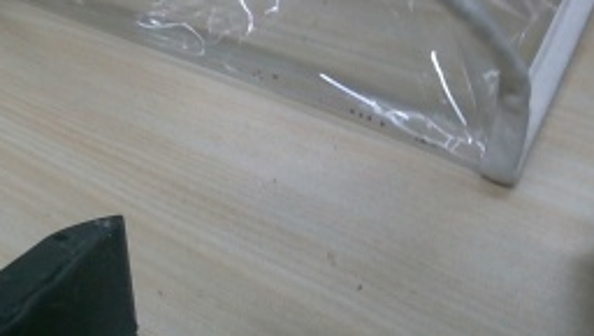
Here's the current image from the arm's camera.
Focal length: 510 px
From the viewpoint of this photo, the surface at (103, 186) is 16.9 cm away.
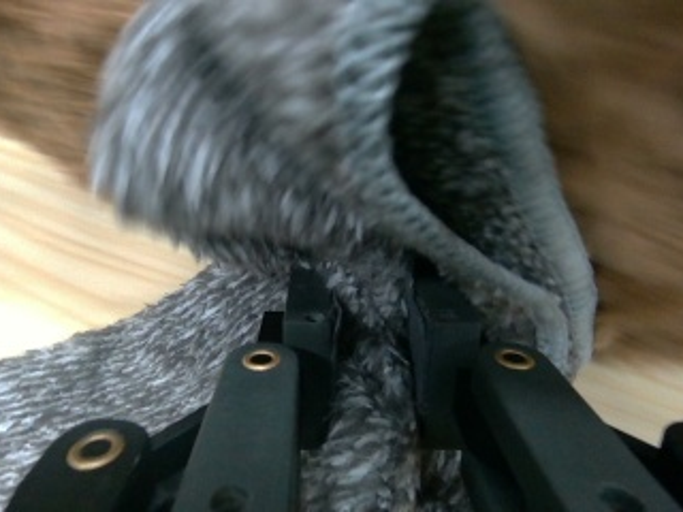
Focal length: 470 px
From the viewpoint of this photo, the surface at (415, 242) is 8.3 cm away.
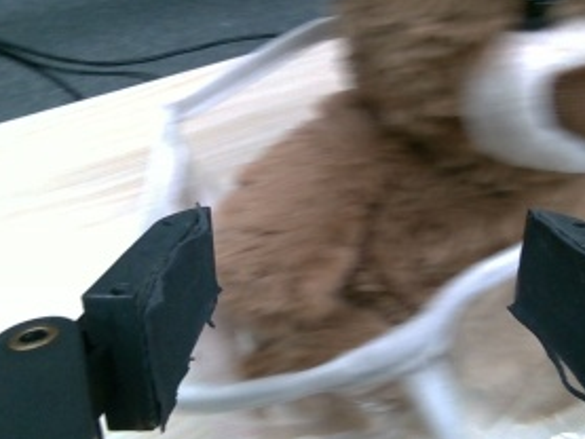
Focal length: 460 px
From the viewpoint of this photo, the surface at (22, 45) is 133.1 cm away.
